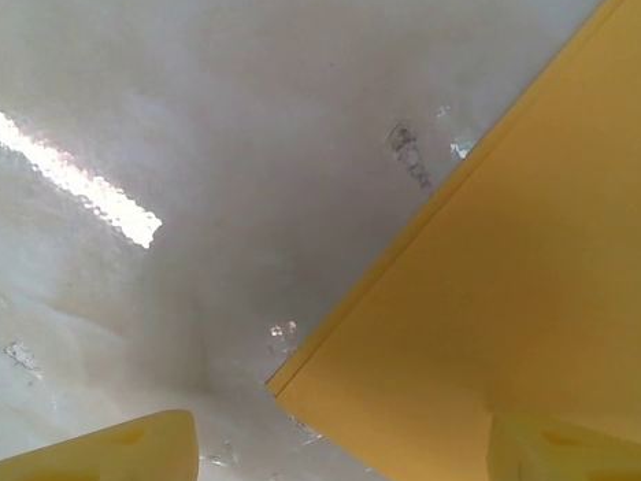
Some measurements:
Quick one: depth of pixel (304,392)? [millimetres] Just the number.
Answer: 104
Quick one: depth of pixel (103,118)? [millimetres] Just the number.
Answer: 88
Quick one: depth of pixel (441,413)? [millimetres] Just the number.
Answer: 103
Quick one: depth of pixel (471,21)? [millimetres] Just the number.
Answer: 79
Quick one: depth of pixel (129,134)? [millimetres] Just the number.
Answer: 88
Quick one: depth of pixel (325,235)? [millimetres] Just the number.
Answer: 92
